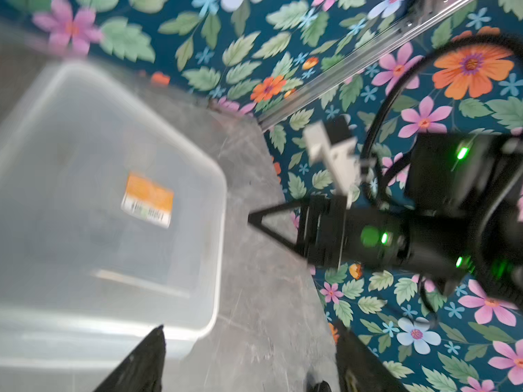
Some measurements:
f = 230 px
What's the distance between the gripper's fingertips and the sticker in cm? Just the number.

22.8

